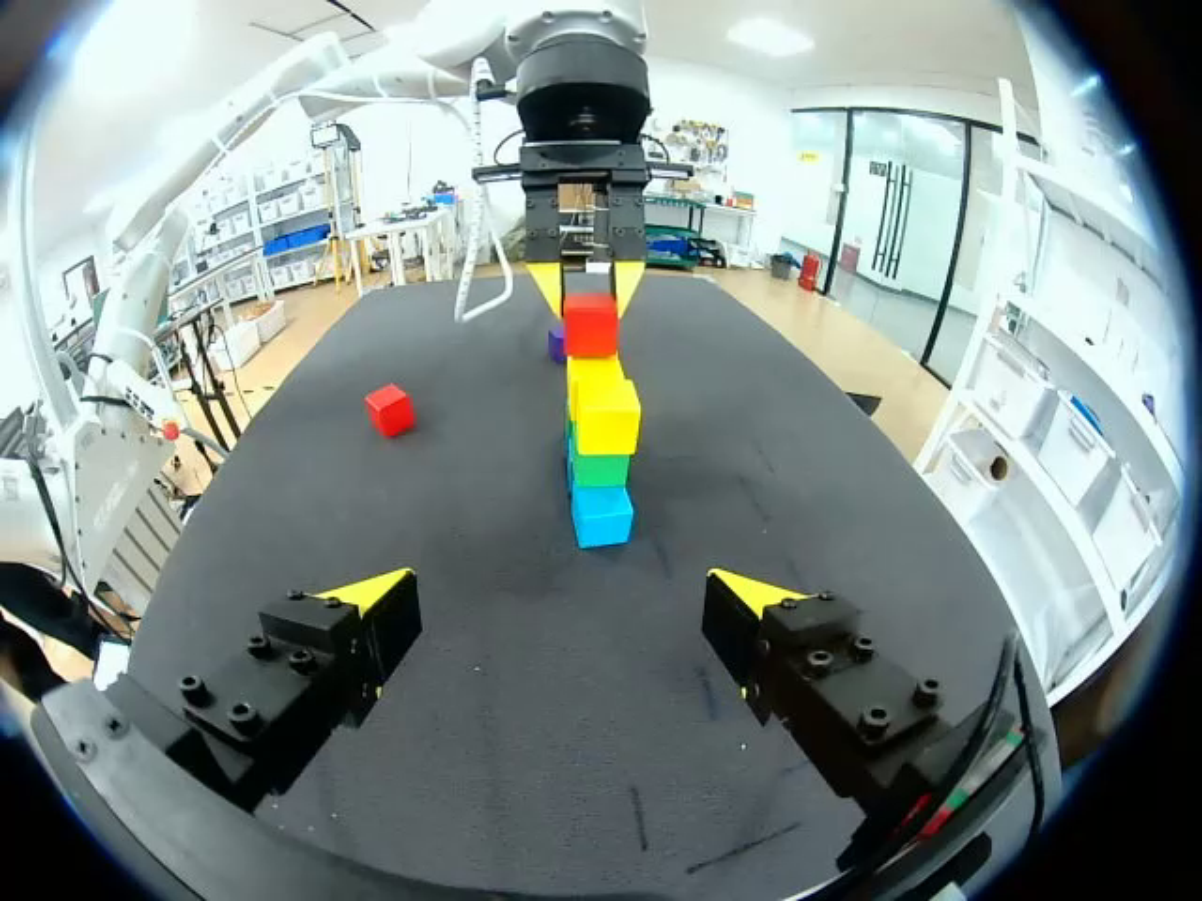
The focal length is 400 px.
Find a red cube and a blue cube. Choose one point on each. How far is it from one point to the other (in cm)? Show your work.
Red cube: pixel (590, 314), depth ≈ 21.6 cm
Blue cube: pixel (603, 511), depth ≈ 21.9 cm
Gap across the image ≈ 11.1 cm
Depth gap = 21.9 − 21.6 = 0.3 cm
Total distance = √(gap across the image² + depth gap²) = √(11.1² + 0.3²) = 11.1 cm
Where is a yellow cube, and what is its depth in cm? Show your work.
Position in the image: (607, 417)
Edges: (607, 383), (607, 455)
Span in the image = 455 − 383 = 72 px
Physical span ≈ 3.7 cm
Depth = focal length × physical span ÷ span in the image = 400 × 3.7 ÷ 72 = 20.6 cm
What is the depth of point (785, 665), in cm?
5.9
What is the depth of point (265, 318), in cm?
239.8
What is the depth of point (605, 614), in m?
0.197
